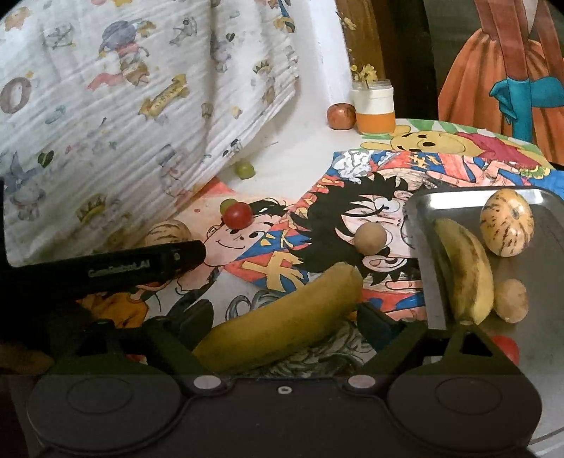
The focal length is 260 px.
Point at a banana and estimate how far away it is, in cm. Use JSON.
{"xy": [471, 295], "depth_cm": 12.5}
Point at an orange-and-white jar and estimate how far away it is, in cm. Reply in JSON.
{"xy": [373, 99], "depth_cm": 40.8}
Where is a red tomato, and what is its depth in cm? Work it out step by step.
Location: (238, 217)
Opposite edges: (223, 221), (252, 211)
Span in the image = √((252 - 223)² + (221 - 211)²) = 31 px
Real span ≈ 3.3 cm
Distance = focal length × real span / span in the image = 260 × 3.3 / 31 = 27.7 cm
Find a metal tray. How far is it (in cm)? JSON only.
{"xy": [429, 204], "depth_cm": 23.8}
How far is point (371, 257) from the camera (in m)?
0.21
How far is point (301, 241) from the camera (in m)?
0.24
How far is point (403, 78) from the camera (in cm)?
57.0
